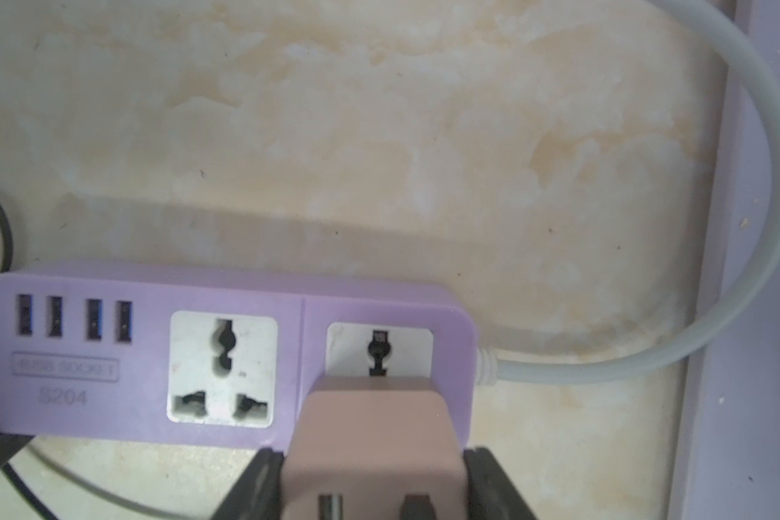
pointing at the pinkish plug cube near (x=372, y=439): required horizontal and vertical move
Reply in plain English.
0.001 m to the left and 0.005 m up, then it's aligned.
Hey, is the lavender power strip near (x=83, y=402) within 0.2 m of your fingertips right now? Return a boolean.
True
